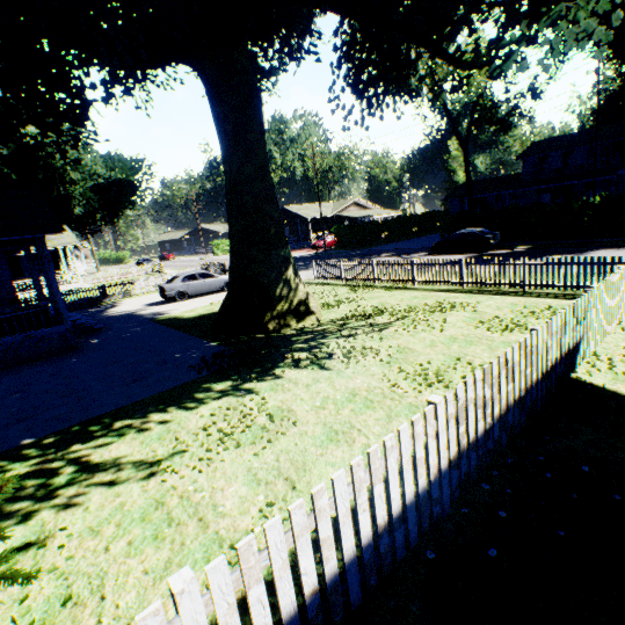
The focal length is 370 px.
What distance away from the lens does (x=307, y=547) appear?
2.97 meters

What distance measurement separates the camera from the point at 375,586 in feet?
11.8

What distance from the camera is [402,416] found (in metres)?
6.65

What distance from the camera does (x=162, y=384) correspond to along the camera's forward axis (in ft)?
32.3

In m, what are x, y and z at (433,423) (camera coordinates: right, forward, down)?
(1.32, 4.01, 1.21)

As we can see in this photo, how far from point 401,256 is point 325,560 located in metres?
28.8

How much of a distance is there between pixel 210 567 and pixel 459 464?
10.7ft

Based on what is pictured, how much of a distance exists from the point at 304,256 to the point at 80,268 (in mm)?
31942

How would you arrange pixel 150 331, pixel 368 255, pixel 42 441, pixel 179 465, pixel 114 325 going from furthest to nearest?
pixel 368 255 > pixel 114 325 > pixel 150 331 > pixel 42 441 > pixel 179 465

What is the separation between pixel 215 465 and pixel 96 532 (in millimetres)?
1707

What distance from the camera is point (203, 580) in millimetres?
4014

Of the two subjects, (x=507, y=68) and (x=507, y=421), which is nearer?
(x=507, y=421)

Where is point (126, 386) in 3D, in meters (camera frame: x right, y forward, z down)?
(-4.93, 10.05, 1.97)

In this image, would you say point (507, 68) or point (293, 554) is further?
point (507, 68)

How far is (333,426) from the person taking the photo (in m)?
6.68

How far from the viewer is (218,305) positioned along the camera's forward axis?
19924mm

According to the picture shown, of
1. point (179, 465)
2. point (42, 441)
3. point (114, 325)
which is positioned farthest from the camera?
point (114, 325)

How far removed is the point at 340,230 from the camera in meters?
43.6

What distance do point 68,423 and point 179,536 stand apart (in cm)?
516

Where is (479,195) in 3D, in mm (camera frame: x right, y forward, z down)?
(20421, 44570, -14314)

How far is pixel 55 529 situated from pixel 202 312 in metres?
13.9

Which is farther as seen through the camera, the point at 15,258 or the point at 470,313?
the point at 15,258

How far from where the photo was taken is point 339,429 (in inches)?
258
